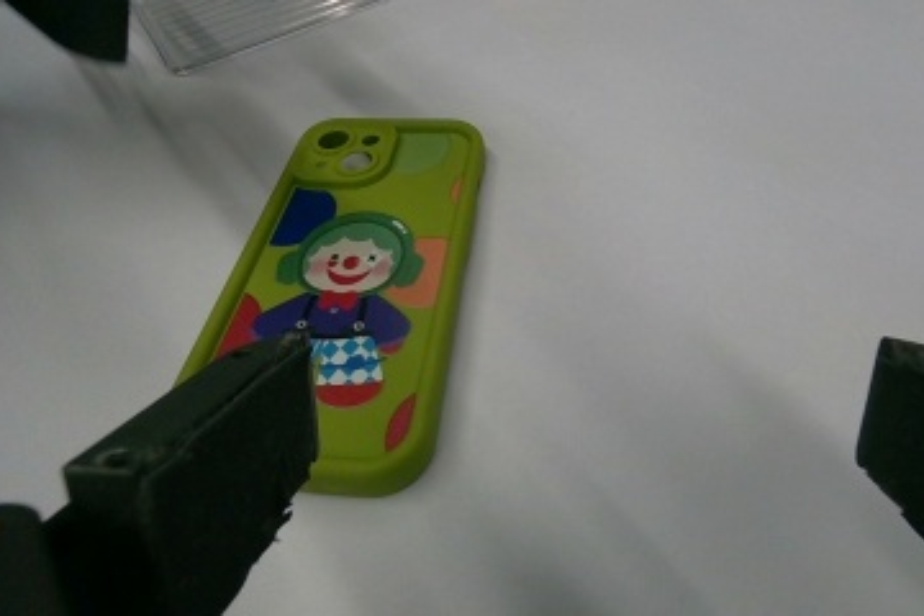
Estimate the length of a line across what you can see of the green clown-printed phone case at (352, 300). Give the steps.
Physical size: about 7.6 cm
Edge pixels: (233, 279), (455, 318)
Size in pixels = sqrt((455 - 233)^2 + (318 - 279)^2) = 225 px
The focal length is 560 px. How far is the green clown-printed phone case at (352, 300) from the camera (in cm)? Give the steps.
Distance = focal length * physical size / size in pixels = 560 * 7.6 / 225 = 18.9 cm
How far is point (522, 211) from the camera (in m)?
0.215
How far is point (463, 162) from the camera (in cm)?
21.6
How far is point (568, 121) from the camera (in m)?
0.248
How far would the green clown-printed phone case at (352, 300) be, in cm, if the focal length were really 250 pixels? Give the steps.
Distance = focal length * physical size / size in pixels = 250 * 7.6 / 225 = 8.4 cm
